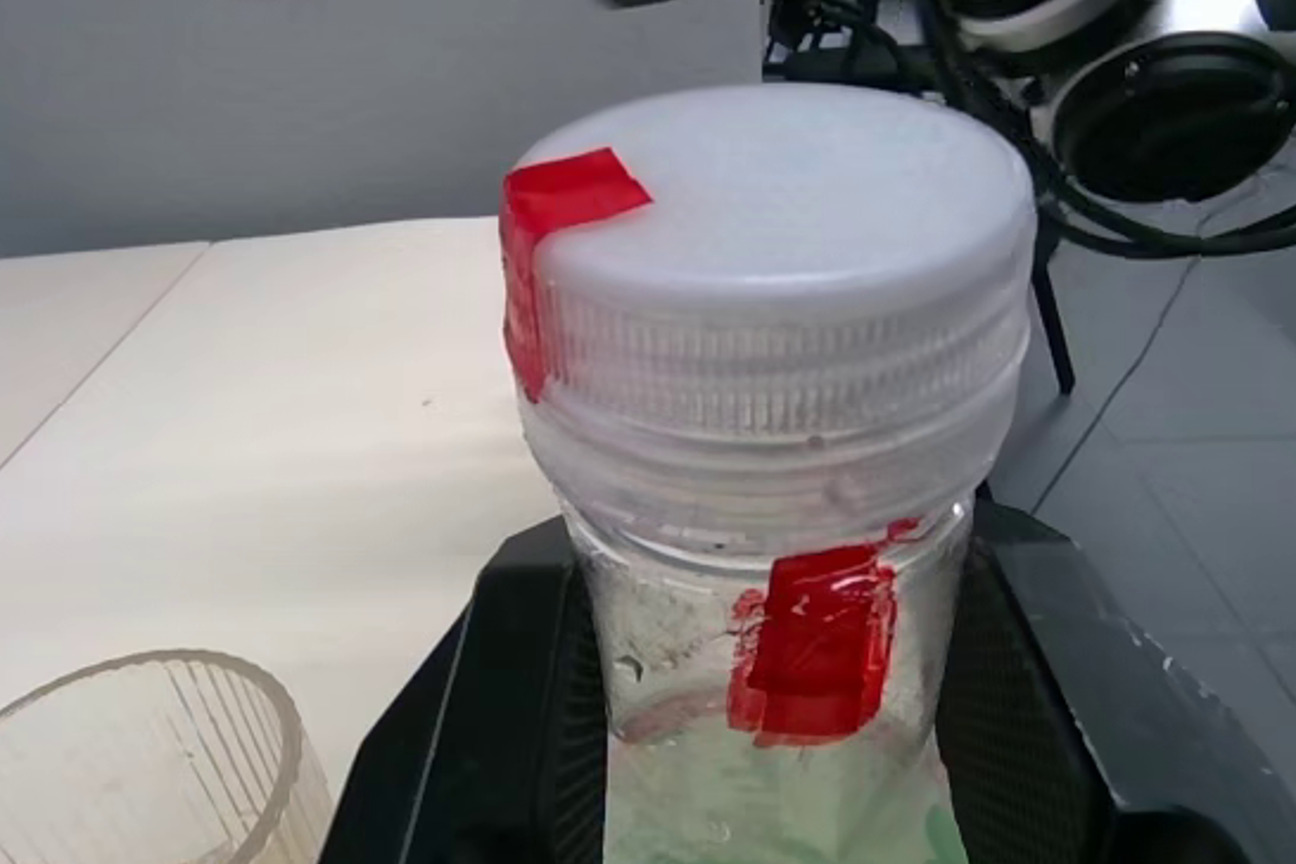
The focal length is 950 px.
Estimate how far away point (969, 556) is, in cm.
7.5
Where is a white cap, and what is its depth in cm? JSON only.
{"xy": [782, 345], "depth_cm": 5.6}
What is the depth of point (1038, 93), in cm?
27.1
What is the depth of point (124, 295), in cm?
56.8
